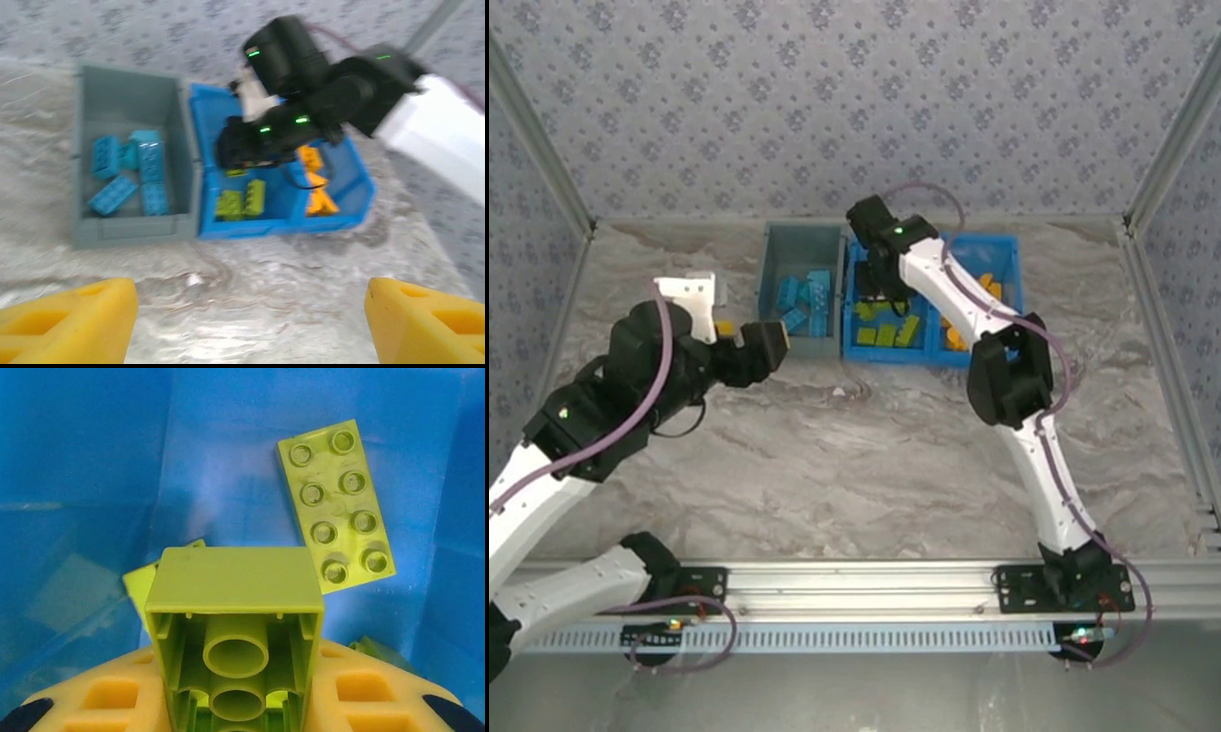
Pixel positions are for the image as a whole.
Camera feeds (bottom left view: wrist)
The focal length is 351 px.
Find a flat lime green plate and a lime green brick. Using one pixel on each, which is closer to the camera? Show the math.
Flat lime green plate: pixel (335, 507), depth ~ 13.6 cm
Lime green brick: pixel (232, 580), depth ~ 6.8 cm
Comparison: 6.8 < 13.6
Closer: lime green brick
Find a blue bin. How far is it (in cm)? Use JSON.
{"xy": [52, 418], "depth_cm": 7.8}
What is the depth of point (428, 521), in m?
0.15
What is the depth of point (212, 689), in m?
0.08
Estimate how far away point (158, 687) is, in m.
0.07
